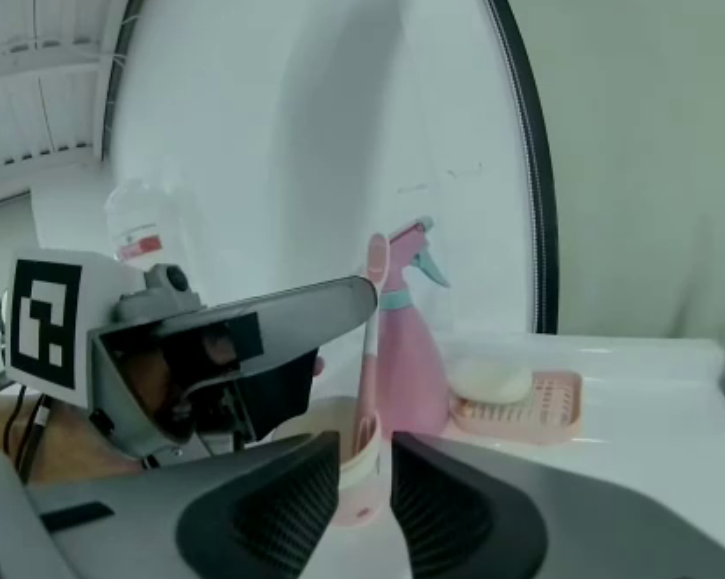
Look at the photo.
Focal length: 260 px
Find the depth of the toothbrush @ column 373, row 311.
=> The toothbrush @ column 373, row 311 sits 13.5 centimetres from the camera.
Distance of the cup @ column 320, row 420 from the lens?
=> From the lens, the cup @ column 320, row 420 is about 18.0 centimetres away.
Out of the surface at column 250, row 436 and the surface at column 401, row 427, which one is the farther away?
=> In this photo, of the surface at column 250, row 436 and the surface at column 401, row 427, the more distant one is the surface at column 401, row 427.
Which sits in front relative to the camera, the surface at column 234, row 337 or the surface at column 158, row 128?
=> Depth-wise, of the surface at column 234, row 337 and the surface at column 158, row 128, the nearer is the surface at column 234, row 337.
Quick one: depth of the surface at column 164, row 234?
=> Seen from the camera, the surface at column 164, row 234 lies at a depth of 86.6 centimetres.
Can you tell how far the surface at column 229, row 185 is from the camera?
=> In this image, the depth of the surface at column 229, row 185 is roughly 60.7 centimetres.
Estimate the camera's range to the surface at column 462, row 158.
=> The photo places the surface at column 462, row 158 at a depth of 27.5 centimetres.
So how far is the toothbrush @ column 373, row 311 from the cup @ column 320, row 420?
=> The straight-line distance between the toothbrush @ column 373, row 311 and the cup @ column 320, row 420 is 10.2 centimetres.
